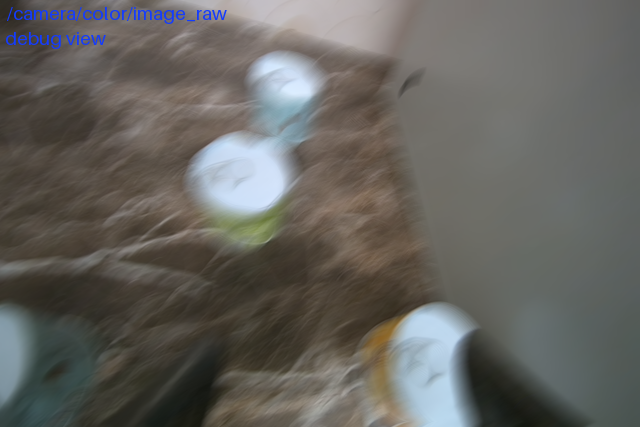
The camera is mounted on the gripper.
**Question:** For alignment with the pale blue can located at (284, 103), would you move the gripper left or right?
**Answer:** left

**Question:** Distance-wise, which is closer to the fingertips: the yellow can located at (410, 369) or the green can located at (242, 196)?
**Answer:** the yellow can

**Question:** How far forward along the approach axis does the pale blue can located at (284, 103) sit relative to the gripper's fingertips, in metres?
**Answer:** ~0.214 m

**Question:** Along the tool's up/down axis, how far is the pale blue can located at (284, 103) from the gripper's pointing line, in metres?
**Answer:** up 0.072 m

